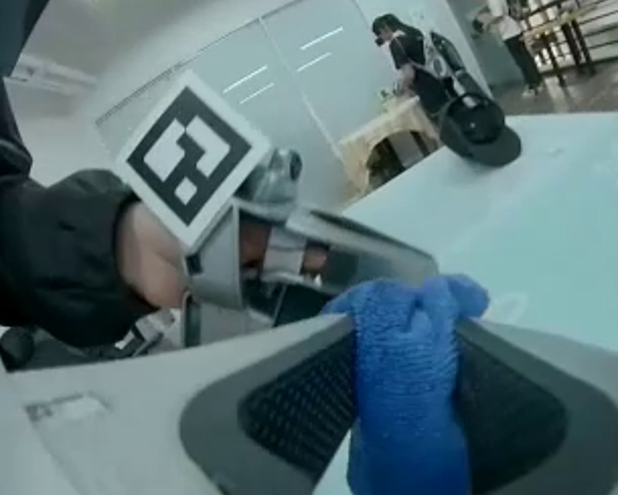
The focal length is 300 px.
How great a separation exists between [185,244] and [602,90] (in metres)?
3.297

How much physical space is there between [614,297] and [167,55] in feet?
12.562

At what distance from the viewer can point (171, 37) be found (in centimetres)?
282.6

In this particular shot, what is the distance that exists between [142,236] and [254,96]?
3.316 metres

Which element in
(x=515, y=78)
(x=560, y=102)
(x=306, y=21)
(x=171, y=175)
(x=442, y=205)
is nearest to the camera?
(x=171, y=175)

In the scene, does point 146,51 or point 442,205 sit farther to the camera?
point 146,51

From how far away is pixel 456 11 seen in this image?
9.482 feet

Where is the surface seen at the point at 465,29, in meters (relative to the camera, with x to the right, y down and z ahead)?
(1.925, -2.857, 2.972)

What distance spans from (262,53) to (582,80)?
3.588m

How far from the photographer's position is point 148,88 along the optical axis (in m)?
2.993

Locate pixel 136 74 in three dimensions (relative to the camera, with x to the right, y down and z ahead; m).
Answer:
(-1.961, -1.683, 2.949)

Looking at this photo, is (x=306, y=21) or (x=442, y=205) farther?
(x=306, y=21)

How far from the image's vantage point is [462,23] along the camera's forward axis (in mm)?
2962

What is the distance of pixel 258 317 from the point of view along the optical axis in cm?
19.5

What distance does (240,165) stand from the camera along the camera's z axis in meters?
0.151

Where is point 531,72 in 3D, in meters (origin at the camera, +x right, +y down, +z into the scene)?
(2.561, -2.017, 2.535)

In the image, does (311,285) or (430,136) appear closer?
(311,285)

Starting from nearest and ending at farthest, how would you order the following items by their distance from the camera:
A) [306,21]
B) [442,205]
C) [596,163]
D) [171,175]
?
[171,175]
[596,163]
[442,205]
[306,21]

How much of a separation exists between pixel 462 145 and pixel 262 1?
3.335 metres

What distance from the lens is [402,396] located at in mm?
92

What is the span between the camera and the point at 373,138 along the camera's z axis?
91.52 inches

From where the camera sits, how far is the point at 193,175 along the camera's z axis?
15.5 centimetres

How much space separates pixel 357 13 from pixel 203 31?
1.708 meters
